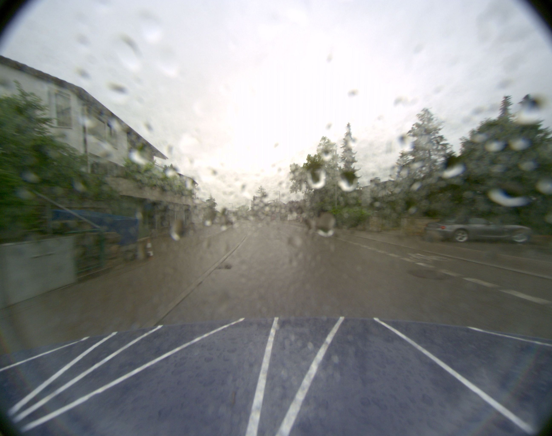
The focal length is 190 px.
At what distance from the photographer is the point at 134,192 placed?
10765 millimetres

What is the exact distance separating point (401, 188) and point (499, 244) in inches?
488

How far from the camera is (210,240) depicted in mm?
13324

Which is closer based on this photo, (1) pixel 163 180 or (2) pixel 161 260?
(2) pixel 161 260

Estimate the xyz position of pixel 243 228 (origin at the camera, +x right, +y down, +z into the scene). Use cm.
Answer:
(-428, 114, 2512)

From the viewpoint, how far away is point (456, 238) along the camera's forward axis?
894 cm

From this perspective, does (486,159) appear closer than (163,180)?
Yes

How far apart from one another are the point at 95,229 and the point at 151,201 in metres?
9.80

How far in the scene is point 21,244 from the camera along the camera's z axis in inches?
157

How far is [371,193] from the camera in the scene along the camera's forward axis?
27448mm

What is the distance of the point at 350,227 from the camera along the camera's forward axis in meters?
19.0

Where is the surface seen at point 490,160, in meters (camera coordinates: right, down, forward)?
(10.33, -2.87, 9.36)

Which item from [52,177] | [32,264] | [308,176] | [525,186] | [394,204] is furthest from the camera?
[308,176]

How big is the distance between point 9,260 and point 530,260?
12.7 metres

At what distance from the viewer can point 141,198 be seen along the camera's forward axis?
11.4 meters

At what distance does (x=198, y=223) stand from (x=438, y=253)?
29.1 metres

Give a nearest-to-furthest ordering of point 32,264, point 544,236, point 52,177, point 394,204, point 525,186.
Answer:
point 32,264
point 52,177
point 525,186
point 544,236
point 394,204

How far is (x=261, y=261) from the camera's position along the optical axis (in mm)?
7406

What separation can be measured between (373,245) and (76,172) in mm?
13576

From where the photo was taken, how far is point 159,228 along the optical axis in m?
18.1

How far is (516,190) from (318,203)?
14.3 meters

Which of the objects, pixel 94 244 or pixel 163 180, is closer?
pixel 94 244

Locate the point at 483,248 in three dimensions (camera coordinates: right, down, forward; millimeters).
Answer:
(8617, 1189, 8093)
